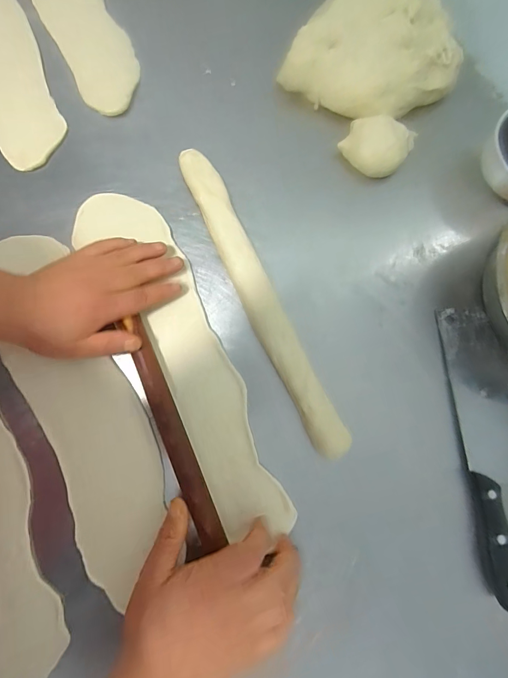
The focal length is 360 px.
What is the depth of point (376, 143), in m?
0.387
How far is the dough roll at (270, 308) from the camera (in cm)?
37.8
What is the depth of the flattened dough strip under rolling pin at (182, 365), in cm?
36.9
